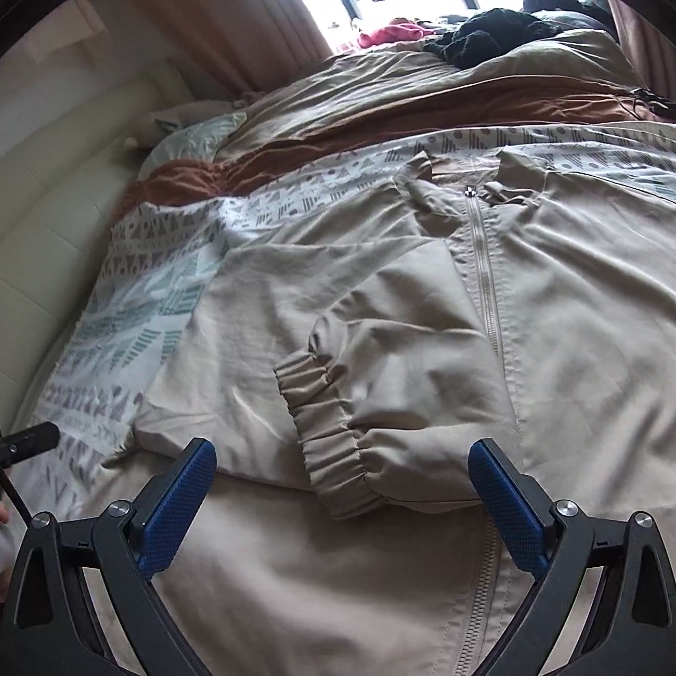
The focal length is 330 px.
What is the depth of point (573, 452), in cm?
13.4
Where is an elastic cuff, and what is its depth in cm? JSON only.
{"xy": [331, 446], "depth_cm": 15.9}
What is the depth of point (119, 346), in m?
0.486
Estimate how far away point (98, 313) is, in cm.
61.1
